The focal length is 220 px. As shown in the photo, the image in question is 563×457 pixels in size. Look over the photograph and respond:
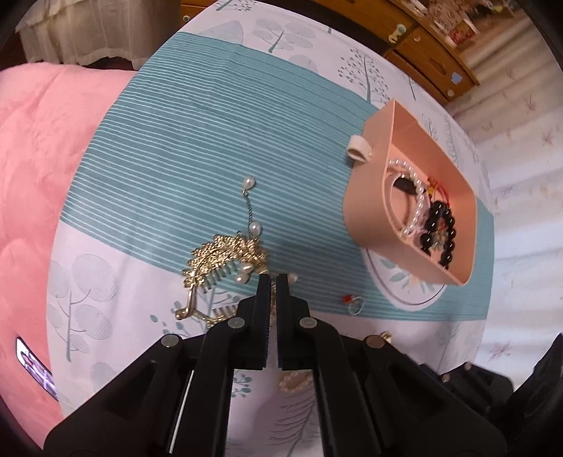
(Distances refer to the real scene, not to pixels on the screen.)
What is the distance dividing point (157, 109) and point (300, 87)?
137 millimetres

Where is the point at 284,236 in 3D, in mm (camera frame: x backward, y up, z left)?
(-157, -11, -6)

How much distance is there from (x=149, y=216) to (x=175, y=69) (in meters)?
0.143

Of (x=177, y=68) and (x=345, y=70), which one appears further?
(x=345, y=70)

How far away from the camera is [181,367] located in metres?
0.058

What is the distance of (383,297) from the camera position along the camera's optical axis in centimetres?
17.3

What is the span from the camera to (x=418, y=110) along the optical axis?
0.252m

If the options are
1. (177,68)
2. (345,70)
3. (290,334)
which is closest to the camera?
(290,334)

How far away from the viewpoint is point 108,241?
0.391 feet

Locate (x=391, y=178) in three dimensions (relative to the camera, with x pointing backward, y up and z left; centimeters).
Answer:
(-17.8, 3.9, -10.8)

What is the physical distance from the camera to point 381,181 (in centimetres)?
13.1

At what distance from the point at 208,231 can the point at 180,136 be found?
0.078m

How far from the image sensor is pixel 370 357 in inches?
2.29

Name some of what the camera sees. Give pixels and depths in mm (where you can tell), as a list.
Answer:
- bedspread [211, 141]: 153 mm
- pink quilt [32, 176]
- phone [35, 366]

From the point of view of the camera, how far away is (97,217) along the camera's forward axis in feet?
0.389

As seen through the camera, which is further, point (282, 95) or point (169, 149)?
point (282, 95)

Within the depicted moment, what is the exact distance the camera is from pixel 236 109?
16.2 centimetres

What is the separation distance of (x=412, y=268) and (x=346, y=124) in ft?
0.509
